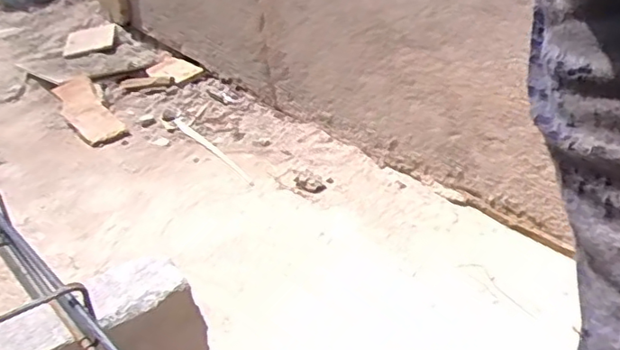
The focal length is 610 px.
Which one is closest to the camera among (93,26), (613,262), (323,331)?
(613,262)

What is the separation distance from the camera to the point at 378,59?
1040 millimetres

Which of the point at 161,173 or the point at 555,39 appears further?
the point at 161,173

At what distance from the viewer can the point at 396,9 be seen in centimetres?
98.7

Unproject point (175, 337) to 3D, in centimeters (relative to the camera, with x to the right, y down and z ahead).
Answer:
(-12.8, 15.5, 58.3)

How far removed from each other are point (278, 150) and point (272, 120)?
0.393ft

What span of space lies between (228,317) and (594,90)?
64.9 cm

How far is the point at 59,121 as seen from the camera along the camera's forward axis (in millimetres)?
1279

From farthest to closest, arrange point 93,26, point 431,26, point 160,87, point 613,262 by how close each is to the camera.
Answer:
point 93,26 → point 160,87 → point 431,26 → point 613,262

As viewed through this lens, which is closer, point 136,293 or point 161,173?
point 136,293

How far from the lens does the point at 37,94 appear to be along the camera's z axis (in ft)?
4.444

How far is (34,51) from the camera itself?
5.113ft

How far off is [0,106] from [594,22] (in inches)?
53.28

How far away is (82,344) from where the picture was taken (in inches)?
19.54

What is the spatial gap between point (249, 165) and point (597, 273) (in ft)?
3.051

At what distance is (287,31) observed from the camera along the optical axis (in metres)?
1.229

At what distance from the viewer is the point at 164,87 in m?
1.429

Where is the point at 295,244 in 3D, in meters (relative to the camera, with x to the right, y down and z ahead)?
(-0.023, 0.106, 0.939)

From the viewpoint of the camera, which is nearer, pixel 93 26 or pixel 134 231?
pixel 134 231

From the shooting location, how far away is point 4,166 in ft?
3.634

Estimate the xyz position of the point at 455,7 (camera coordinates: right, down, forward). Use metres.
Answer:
(0.213, -0.245, 0.897)

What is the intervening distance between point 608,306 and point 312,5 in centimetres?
95.4

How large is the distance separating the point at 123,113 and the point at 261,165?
36.6cm
